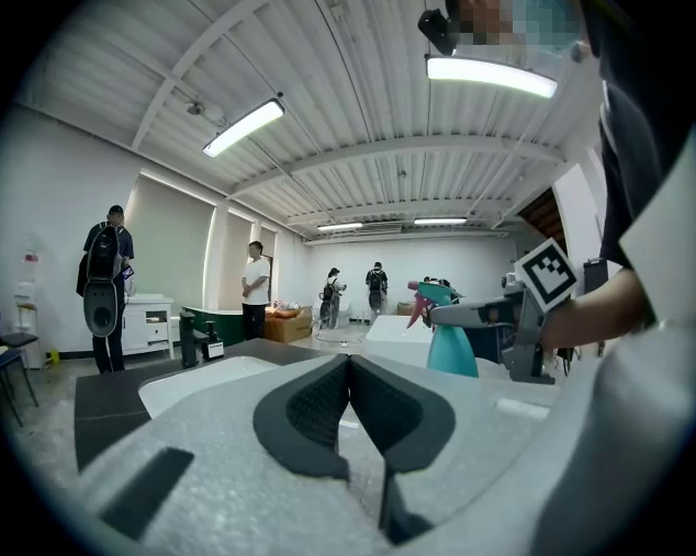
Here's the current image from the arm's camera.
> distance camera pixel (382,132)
roughly 1.65m
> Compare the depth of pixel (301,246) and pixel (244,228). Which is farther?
pixel (301,246)
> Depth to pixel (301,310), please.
roughly 3.33m
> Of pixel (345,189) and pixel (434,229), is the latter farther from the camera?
yes
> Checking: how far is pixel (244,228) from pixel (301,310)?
roughly 2.34m
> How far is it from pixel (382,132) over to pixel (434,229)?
roughly 3.50m
